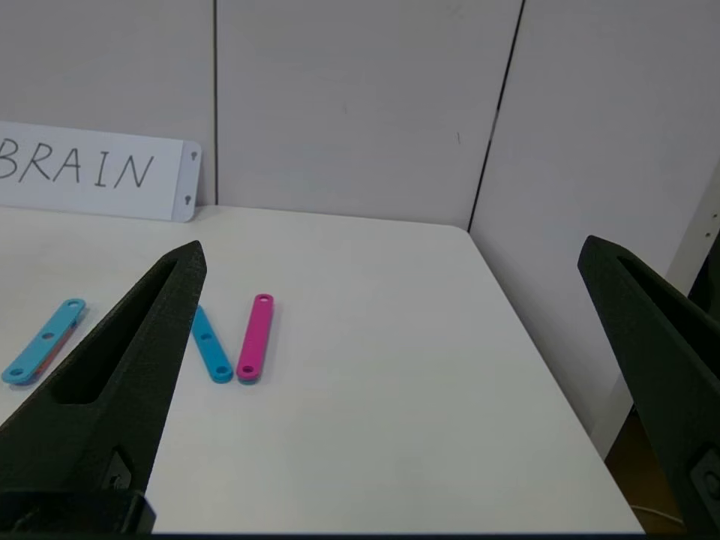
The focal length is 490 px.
I want to know how far the surface at [656, 493] is from the camera. Reply in plain English. Depth: 126.5 cm.
For the surface at [369, 79] and the surface at [610, 36], whose distance to the camera is larger? Reply in plain English. The farther one is the surface at [369, 79].
For this image, is the surface at [634, 394] less than 13 cm away from the camera? Answer yes or no. yes
Tell me how far into the scene the surface at [301, 451] sits, measured from the camera. Reply in plain English. It's about 35.4 cm away.
